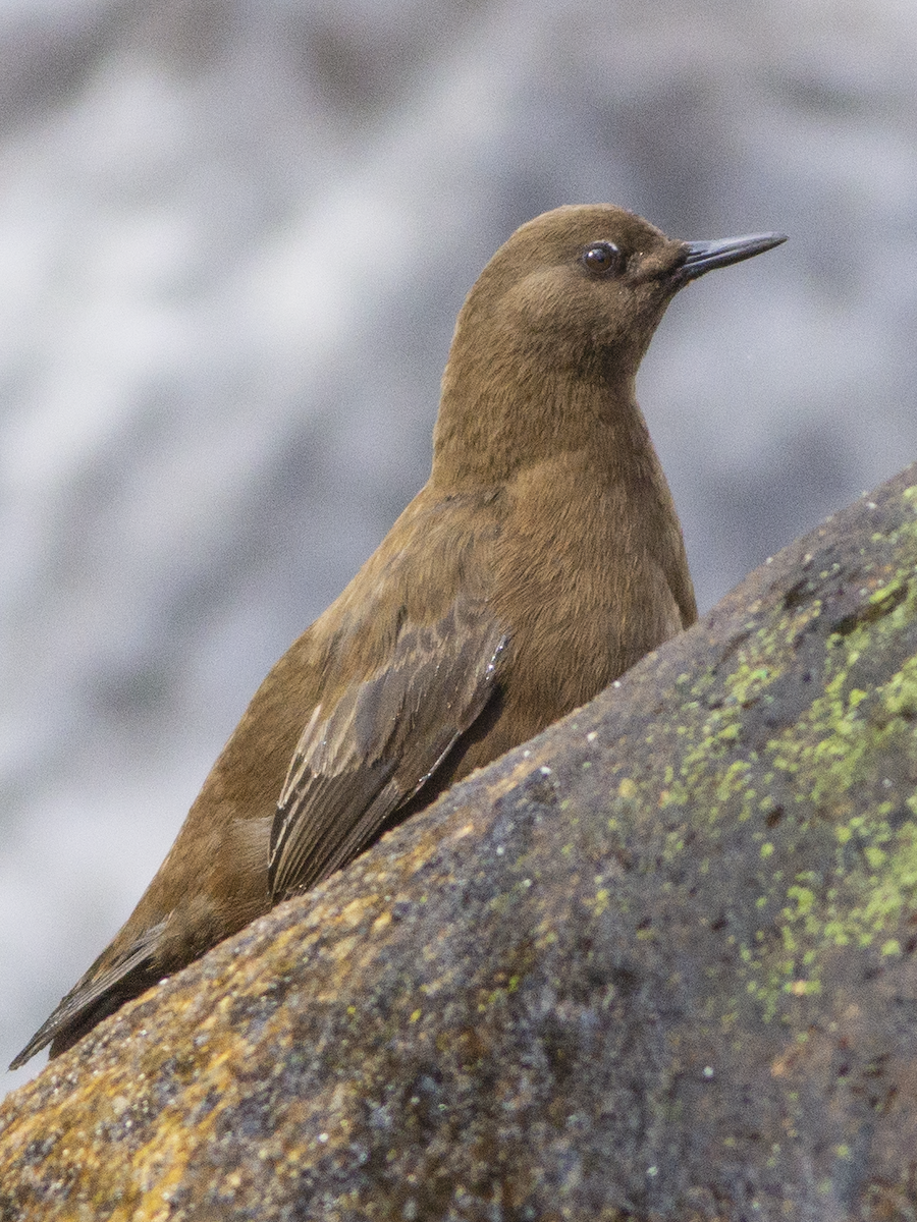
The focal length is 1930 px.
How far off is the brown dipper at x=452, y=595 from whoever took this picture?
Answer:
Around 32.3 cm.
